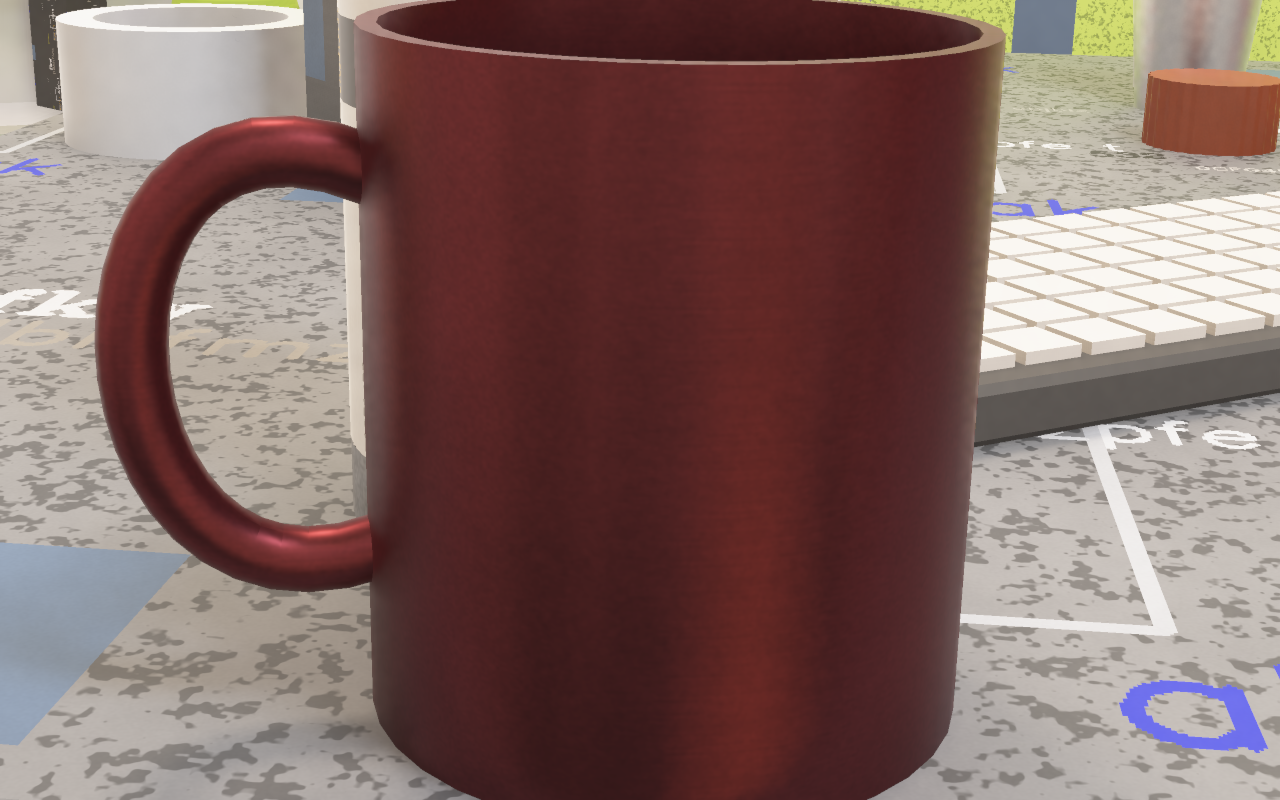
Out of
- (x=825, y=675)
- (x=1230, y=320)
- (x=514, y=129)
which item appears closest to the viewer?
(x=514, y=129)

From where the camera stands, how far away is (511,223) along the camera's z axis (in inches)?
8.75

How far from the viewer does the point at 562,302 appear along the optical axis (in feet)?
0.730

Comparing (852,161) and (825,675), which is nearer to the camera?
(852,161)

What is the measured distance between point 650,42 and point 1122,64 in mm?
783

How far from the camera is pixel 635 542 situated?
9.06 inches

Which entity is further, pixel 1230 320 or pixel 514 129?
pixel 1230 320

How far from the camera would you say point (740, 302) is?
0.221 meters

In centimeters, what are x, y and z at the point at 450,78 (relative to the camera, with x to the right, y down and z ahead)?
(-2.3, -3.9, 22.2)

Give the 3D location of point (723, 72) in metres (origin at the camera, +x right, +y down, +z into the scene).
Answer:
(0.010, -0.038, 0.212)

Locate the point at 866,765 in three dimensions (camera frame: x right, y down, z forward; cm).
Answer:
(3.1, 5.0, 25.0)

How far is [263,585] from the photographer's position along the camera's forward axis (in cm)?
26.5

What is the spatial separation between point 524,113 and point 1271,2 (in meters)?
1.003

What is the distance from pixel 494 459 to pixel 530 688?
0.031m

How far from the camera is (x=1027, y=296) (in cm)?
45.1

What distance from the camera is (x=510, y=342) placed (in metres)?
0.227

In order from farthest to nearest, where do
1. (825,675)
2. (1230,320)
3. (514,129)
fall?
(1230,320) → (825,675) → (514,129)

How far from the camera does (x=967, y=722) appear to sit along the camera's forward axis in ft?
0.898

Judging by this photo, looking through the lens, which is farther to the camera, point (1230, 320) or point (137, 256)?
point (1230, 320)

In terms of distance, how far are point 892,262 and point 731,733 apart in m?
0.065

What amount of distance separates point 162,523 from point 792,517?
91mm

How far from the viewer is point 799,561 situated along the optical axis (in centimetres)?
23.4

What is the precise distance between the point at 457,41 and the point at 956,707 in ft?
0.416
